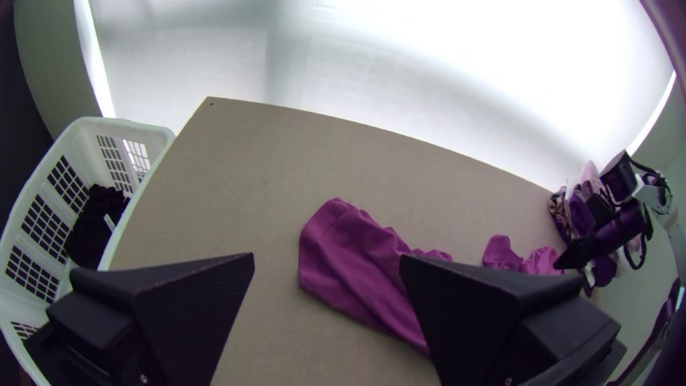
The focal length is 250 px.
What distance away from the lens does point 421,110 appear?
0.52 meters

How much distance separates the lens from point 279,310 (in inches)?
10.06

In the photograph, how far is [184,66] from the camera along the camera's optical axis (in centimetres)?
43.3

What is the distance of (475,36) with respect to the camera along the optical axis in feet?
1.14

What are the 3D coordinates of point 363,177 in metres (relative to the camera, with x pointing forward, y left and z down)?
(0.393, -0.060, -0.032)

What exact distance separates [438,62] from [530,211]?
1.357 feet

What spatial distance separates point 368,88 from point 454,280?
1.643 feet

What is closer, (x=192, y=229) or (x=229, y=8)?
(x=192, y=229)

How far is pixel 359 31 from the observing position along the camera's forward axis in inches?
15.17

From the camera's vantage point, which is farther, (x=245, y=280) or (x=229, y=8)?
(x=229, y=8)

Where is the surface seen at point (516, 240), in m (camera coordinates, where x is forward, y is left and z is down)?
(0.384, -0.386, 0.087)

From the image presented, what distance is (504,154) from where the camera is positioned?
0.58 meters

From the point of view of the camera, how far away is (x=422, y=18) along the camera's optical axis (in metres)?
0.34

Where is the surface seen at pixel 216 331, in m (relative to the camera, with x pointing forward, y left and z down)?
(0.070, 0.038, 0.046)

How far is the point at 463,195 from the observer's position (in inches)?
16.54

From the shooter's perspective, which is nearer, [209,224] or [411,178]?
[209,224]

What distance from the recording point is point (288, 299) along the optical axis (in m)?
0.27

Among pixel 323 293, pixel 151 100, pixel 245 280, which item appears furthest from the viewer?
pixel 151 100

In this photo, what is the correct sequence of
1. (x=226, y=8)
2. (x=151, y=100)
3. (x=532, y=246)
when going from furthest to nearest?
1. (x=151, y=100)
2. (x=532, y=246)
3. (x=226, y=8)

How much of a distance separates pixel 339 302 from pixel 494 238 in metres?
0.30

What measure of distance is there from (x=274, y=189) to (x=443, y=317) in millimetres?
304

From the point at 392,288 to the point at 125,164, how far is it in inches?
24.83

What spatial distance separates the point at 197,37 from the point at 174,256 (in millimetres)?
429
